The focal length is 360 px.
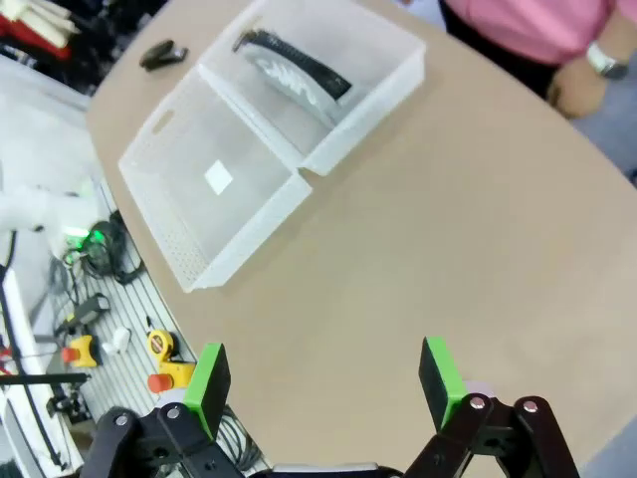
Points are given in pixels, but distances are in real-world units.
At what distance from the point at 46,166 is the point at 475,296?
85.64 inches

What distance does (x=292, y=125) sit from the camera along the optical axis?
1.648ft

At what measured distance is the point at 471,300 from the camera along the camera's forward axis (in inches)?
14.96

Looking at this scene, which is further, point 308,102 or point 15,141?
point 15,141

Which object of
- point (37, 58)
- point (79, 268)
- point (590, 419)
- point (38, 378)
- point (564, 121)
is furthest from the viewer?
point (37, 58)

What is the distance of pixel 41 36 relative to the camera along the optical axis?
1153 mm

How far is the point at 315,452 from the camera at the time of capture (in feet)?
1.381

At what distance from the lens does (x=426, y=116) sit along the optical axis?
0.428 metres

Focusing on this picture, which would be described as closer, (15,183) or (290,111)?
(290,111)

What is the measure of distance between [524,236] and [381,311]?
189 mm

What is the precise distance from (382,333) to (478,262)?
138mm

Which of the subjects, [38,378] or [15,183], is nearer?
[38,378]

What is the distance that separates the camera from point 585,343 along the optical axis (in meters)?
0.318

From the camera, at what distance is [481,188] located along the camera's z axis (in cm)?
39.1

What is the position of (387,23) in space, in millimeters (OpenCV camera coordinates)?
(85, -276, 384)

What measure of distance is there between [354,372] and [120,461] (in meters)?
0.370

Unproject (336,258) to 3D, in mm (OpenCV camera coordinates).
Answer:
(22, 15, 450)

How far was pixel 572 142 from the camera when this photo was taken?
35.0 centimetres

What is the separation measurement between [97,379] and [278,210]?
2.532ft

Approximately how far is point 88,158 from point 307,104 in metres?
1.967

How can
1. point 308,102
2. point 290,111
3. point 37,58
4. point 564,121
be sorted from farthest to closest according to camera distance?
point 37,58
point 290,111
point 308,102
point 564,121

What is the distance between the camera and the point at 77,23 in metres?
1.310

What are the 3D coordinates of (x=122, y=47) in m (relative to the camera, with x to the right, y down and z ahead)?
(-1.751, -1.778, 2.549)
